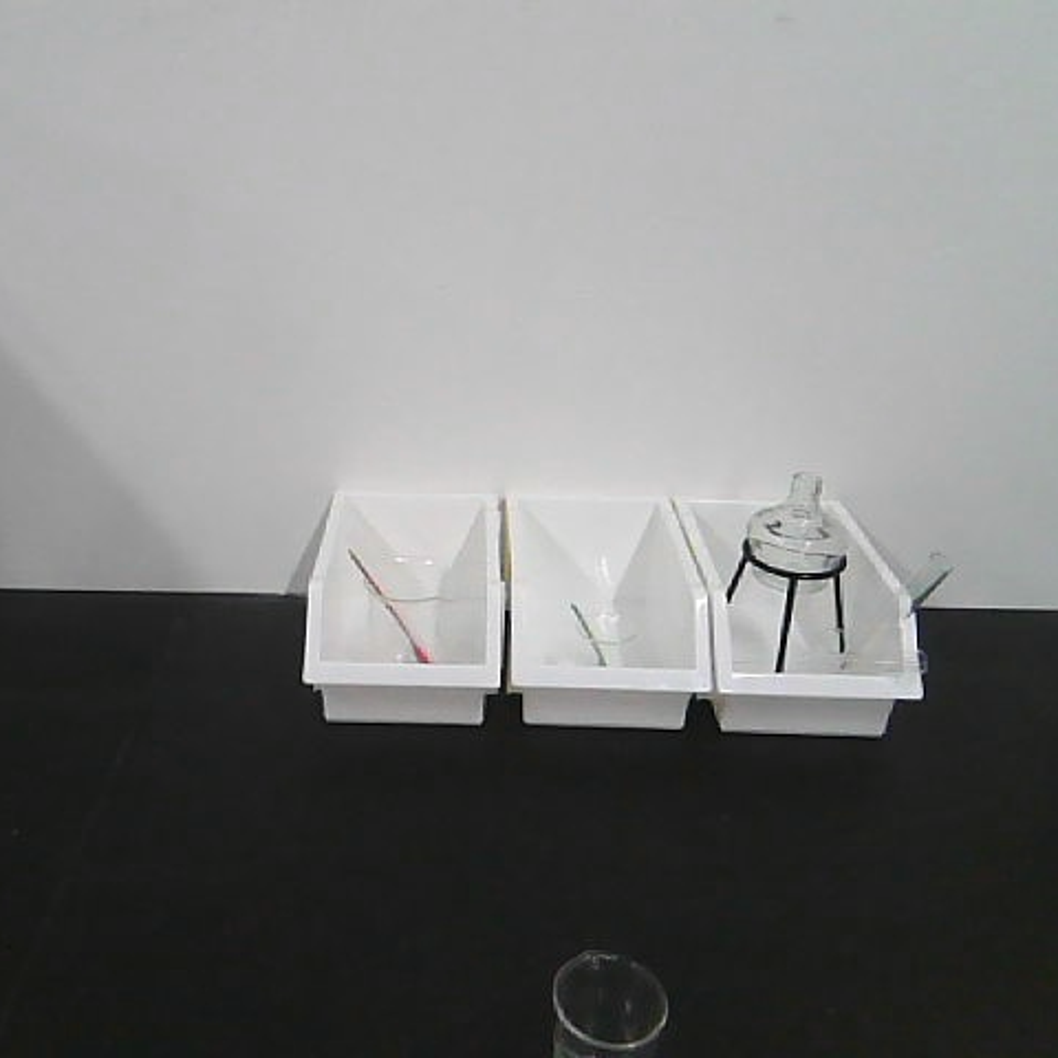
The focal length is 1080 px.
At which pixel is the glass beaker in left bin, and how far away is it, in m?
(406, 589), 1.046 m
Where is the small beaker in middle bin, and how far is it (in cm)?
(598, 633), 98.7 cm
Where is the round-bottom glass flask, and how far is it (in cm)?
(794, 541), 90.2 cm
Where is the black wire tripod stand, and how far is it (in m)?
(746, 558), 1.015 m
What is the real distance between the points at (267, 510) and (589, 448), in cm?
31.1
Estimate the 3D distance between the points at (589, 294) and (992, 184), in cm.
34.2
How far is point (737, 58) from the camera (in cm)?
87.2
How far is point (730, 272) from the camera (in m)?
0.94
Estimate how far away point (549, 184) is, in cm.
91.2
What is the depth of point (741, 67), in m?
0.88
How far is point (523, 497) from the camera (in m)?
1.02
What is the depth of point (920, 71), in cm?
86.6
